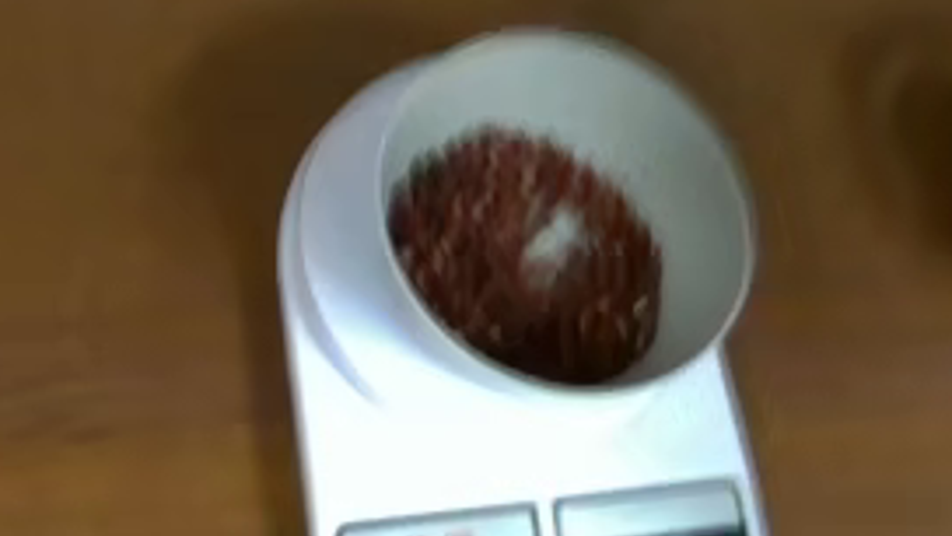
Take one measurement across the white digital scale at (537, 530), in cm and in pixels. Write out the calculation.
Real size ≈ 13.1 cm
Edges: (296, 399), (717, 352)
Size in pixels = √((717 - 296)² + (399 - 352)²) = 424 px
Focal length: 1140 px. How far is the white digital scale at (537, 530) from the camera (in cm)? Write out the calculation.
Depth = focal length · real size / size in pixels = 1140 · 13.1 / 424 = 35.2 cm
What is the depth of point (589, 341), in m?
0.375
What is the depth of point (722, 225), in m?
0.361
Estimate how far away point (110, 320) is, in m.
0.396
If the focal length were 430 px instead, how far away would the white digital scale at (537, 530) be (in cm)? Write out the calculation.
Depth = focal length · real size / size in pixels = 430 · 13.1 / 424 = 13.3 cm
